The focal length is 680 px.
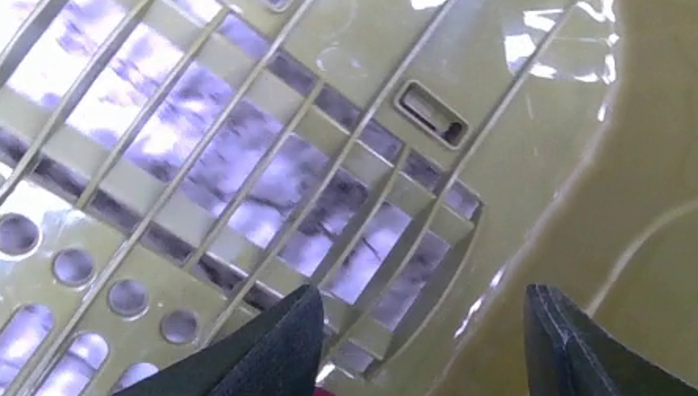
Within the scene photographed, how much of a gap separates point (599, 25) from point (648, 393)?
0.552 feet

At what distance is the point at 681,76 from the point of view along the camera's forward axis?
0.643 feet

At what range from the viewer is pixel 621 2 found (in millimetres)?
215

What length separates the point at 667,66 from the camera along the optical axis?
201 millimetres

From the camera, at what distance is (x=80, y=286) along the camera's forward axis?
0.668 feet

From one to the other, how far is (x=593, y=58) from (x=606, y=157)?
3.4cm

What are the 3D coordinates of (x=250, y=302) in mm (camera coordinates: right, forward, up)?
(-29, 216, -32)

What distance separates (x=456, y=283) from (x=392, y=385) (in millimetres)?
39

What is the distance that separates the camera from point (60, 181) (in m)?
0.199

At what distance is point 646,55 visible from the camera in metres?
0.209

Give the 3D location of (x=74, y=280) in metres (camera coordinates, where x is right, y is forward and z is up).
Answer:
(-0.075, 0.203, -0.023)

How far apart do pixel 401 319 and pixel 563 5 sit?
117 mm

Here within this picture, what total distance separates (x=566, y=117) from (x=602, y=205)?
0.110ft

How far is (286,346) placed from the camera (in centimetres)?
11.7

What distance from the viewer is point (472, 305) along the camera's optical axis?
0.222 meters

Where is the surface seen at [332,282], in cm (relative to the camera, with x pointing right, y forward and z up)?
(-0.4, 21.9, -2.7)

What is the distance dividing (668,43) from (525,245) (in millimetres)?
79

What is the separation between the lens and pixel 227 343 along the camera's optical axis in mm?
108
